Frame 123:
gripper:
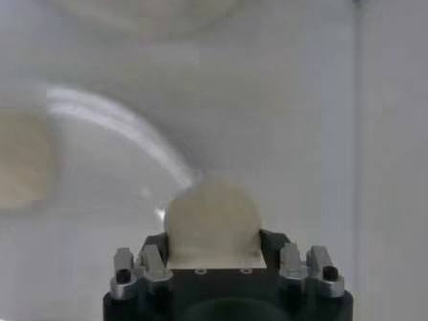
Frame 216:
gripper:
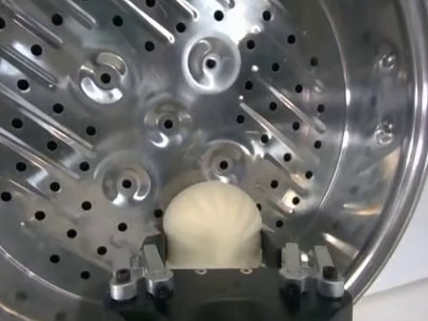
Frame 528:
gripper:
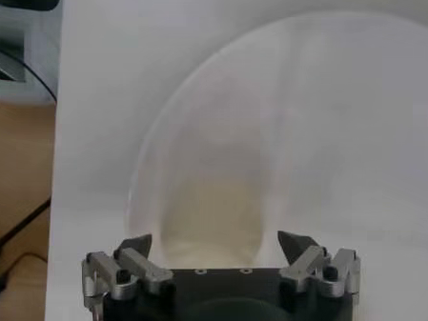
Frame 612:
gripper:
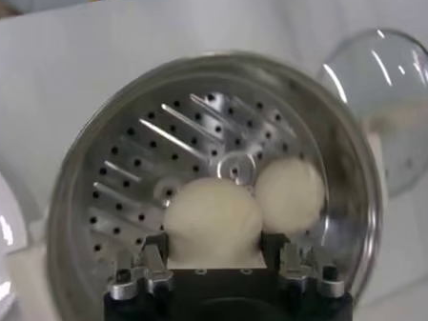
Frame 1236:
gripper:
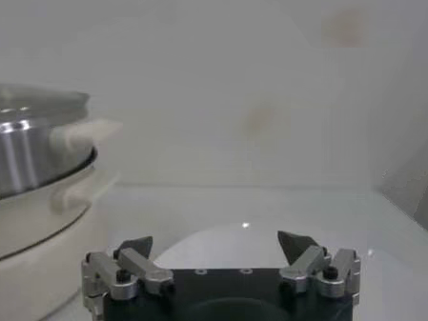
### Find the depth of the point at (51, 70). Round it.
0.64 m

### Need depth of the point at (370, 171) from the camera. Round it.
0.67 m

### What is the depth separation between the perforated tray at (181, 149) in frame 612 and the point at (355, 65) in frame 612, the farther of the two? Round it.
0.22 m

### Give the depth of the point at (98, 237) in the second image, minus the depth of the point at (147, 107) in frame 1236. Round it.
-0.43 m

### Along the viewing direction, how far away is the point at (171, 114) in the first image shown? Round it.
0.34 m

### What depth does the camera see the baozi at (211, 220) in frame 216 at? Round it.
0.22 m

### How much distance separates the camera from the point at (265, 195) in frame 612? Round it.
0.32 m

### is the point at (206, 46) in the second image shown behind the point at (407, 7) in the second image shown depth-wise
yes

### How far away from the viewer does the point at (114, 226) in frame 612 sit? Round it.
0.30 m

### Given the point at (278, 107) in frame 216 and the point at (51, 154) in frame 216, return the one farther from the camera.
the point at (278, 107) in frame 216

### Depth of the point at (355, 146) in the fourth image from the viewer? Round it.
0.30 m

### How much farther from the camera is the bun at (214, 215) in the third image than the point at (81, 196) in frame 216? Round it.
0.04 m

